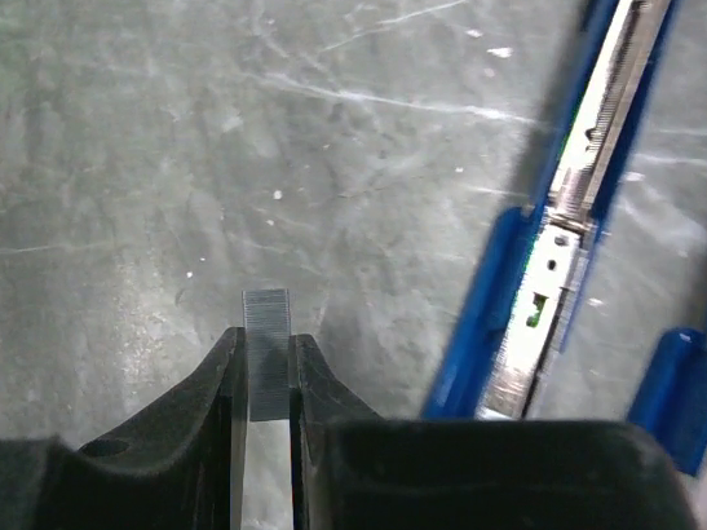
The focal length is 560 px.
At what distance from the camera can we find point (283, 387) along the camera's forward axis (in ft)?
0.479

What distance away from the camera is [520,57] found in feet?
0.731

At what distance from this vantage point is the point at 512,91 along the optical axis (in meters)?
0.220

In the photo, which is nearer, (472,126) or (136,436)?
(136,436)

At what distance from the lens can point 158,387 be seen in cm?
19.8

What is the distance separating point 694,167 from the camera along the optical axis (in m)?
0.218

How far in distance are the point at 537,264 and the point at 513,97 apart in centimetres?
7.3

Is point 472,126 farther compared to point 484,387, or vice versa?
point 472,126

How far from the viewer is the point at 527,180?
215 mm

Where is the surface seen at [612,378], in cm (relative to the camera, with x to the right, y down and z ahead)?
(8.9, 4.0, 20.4)

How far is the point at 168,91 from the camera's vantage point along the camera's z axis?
217 millimetres

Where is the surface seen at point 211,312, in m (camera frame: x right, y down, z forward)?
(-0.053, 0.017, 0.203)

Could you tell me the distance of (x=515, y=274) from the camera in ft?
0.608

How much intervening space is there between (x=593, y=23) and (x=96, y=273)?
0.200 m

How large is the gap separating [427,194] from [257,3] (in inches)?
4.07

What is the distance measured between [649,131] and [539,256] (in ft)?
0.255

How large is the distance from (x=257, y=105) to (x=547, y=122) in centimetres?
11.0

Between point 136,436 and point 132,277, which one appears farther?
point 132,277

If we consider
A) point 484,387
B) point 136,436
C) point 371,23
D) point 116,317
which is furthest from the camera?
point 371,23

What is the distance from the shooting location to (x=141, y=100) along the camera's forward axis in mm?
216

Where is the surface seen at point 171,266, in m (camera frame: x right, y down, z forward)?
(-0.069, 0.001, 0.205)

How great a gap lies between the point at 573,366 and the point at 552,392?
1.2 cm

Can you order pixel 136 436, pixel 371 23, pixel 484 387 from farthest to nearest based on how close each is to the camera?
pixel 371 23 → pixel 484 387 → pixel 136 436
